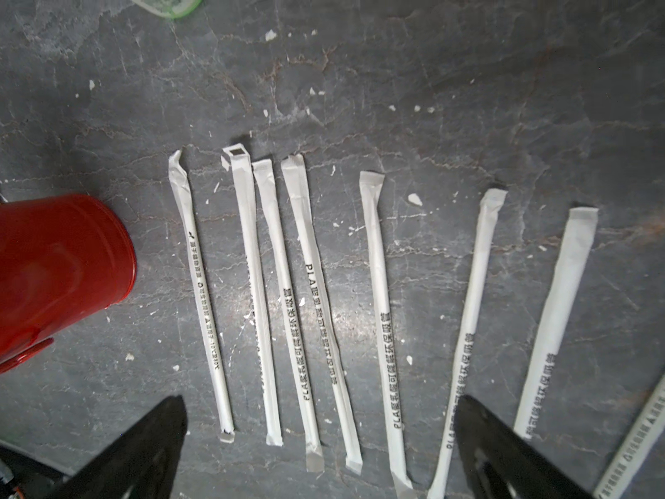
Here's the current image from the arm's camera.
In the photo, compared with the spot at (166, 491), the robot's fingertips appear higher.
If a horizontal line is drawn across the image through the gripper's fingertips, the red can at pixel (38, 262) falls above it.
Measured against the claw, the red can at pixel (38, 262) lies left.
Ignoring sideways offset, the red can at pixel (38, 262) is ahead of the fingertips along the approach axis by 3.4 inches.
